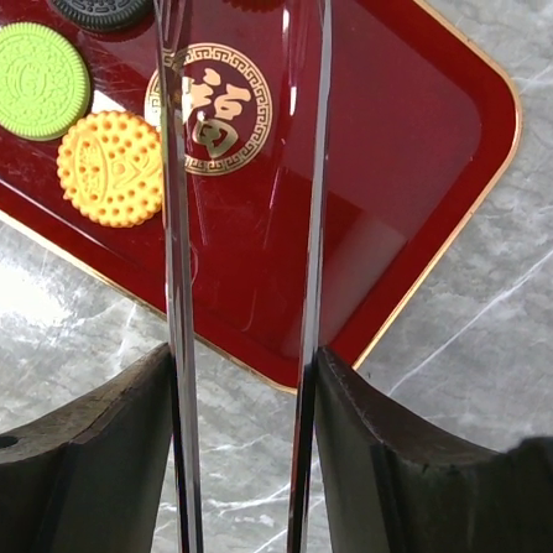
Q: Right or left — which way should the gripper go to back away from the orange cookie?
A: right
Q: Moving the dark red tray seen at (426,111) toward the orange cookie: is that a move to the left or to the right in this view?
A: left
